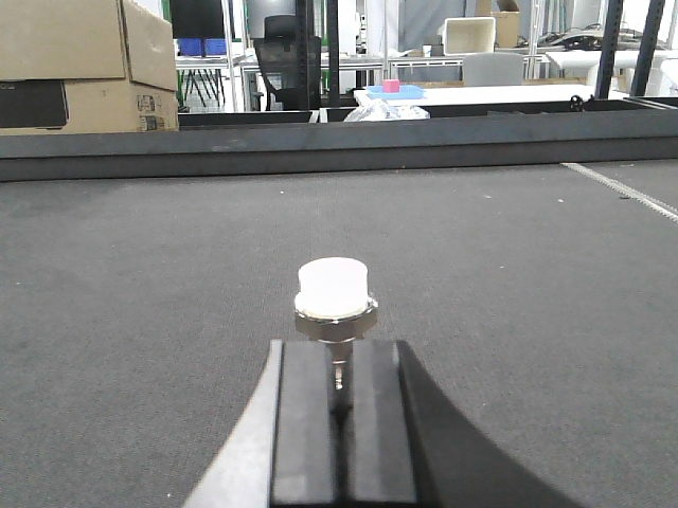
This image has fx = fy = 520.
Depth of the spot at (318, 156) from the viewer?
about 89.0 centimetres
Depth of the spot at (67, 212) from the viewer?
about 74.5 centimetres
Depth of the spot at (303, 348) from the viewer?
about 10.3 centimetres
